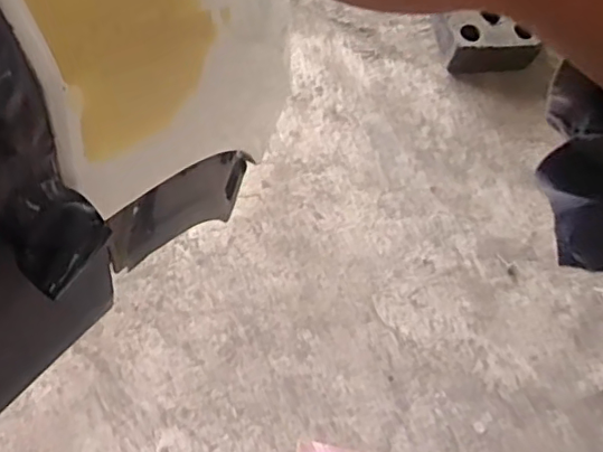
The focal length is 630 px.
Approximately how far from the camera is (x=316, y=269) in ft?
2.618

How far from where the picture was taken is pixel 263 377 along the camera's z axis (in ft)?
2.401

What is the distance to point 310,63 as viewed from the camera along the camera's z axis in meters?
0.970

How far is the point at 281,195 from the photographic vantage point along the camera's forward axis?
84.4cm

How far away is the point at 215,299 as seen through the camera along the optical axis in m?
0.770

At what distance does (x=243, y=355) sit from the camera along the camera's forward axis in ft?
2.434

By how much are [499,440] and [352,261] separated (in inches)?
9.78

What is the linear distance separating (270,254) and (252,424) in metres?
0.203

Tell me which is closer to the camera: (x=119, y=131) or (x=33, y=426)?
(x=119, y=131)

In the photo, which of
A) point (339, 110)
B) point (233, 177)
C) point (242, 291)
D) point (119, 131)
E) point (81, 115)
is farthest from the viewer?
point (339, 110)

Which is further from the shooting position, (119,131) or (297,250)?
(297,250)

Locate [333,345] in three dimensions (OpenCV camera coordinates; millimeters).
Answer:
(34, 135, 753)

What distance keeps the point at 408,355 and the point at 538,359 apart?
0.479 ft

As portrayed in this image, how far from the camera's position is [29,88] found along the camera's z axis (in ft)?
0.611

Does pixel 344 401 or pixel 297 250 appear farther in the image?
pixel 297 250

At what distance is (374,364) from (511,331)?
17.1cm

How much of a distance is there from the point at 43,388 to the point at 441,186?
56.3 centimetres

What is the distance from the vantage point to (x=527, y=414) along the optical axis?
73.5 centimetres

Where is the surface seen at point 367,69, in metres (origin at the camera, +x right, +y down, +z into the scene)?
(0.100, -0.244, 0.982)

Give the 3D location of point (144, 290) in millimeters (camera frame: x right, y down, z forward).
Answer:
(-193, 77, 768)

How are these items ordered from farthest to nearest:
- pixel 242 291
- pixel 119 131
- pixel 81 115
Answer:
pixel 242 291 → pixel 119 131 → pixel 81 115

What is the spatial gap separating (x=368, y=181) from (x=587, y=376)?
0.337 metres

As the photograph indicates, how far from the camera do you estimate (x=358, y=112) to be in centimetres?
92.9
